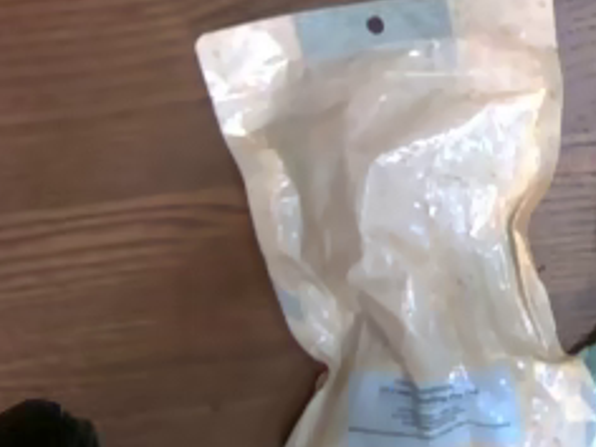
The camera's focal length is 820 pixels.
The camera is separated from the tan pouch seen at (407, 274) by 0.330 m.
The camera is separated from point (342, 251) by 0.339 m.
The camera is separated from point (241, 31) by 0.363 m.
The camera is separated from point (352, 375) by 0.351 m.
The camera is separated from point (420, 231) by 0.332 m.
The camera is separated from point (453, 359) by 0.326 m.
